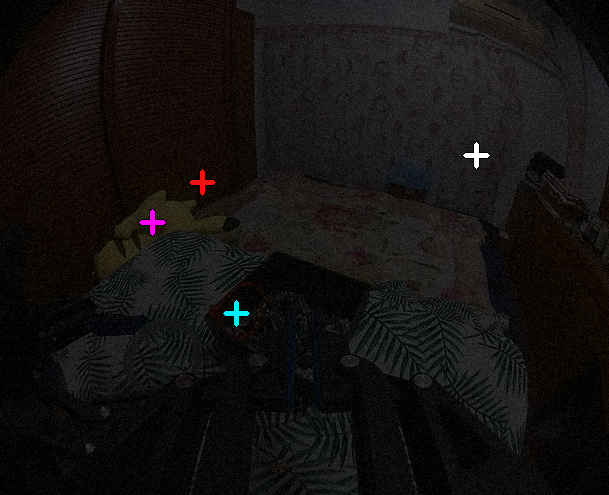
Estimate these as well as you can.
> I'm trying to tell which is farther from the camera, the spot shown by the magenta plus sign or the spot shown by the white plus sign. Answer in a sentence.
That's the spot shown by the white plus sign.
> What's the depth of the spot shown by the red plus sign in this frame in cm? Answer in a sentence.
The depth is 113.3 centimeters.
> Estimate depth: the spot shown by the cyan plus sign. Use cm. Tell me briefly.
25.6 centimeters from the camera.
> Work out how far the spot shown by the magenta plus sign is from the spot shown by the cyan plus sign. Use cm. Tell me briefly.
Close to 55.8 centimeters.
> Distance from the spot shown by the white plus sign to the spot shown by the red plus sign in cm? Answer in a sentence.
That's roughly 197.4 centimeters.
